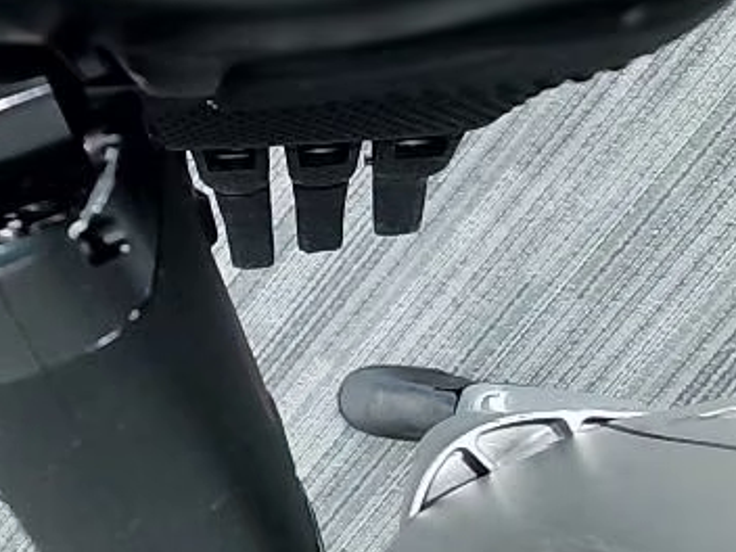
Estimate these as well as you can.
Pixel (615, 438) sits 15.9 cm from the camera.
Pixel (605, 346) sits 57.9 cm from the camera.
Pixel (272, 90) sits 6.4 cm from the camera.
